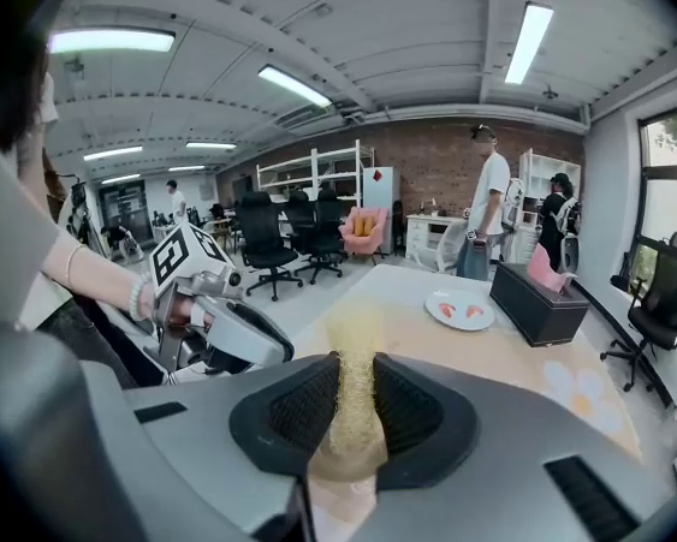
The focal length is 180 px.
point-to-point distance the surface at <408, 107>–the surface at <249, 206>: 3.09m
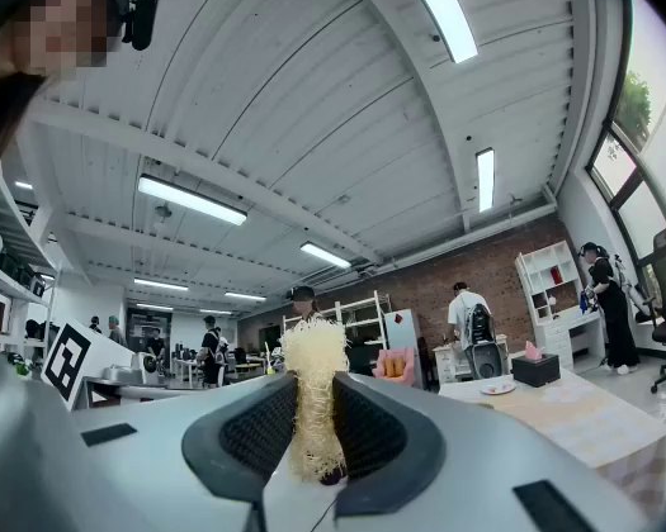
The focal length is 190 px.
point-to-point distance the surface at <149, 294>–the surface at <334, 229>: 5.09m
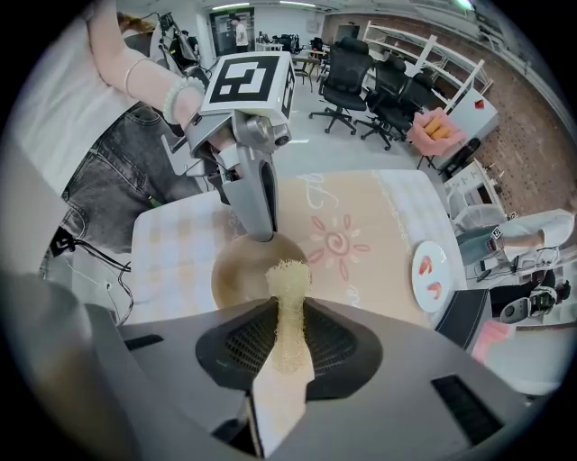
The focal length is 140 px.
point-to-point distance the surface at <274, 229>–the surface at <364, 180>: 0.24m
